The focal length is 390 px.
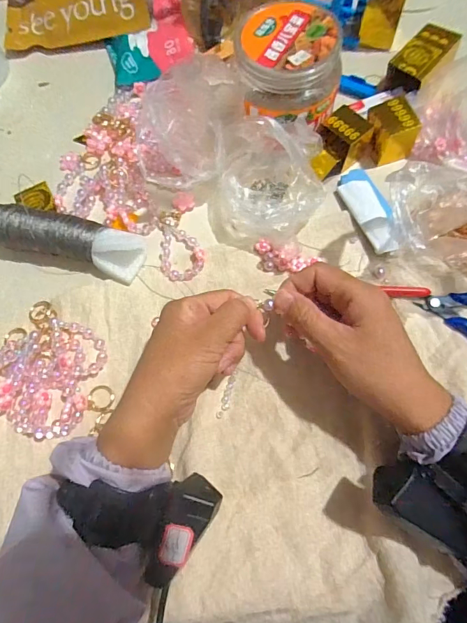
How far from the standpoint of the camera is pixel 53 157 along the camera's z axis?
464 millimetres

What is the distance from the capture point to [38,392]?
0.337 metres

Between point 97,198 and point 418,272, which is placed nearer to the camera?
point 418,272

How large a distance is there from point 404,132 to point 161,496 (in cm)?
40.2

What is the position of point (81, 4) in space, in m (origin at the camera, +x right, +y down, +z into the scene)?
(-0.191, -0.387, 0.492)

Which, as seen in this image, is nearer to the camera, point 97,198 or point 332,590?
point 332,590

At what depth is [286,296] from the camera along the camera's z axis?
11.58 inches

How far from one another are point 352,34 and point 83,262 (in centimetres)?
43.0

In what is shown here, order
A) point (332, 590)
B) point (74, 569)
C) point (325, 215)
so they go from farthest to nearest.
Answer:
point (325, 215) → point (332, 590) → point (74, 569)

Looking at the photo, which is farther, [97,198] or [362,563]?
[97,198]

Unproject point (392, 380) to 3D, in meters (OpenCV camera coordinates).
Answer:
(0.108, 0.046, 0.264)

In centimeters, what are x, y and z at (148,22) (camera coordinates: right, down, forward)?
(-10.8, -36.9, 49.8)

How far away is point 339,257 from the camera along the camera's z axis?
386mm

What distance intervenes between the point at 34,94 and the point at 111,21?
13.5 centimetres

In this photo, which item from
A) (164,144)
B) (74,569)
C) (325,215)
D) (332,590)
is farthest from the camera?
(325,215)

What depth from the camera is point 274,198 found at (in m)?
0.417

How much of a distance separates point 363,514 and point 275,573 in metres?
0.082

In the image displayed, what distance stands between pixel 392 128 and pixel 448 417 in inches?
11.50

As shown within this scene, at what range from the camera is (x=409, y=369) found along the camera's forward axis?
0.269 m

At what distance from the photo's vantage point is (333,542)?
302 mm

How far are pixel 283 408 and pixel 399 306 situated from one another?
0.145 m

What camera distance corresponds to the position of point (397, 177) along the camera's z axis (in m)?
0.302

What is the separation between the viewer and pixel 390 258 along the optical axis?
15.06 inches
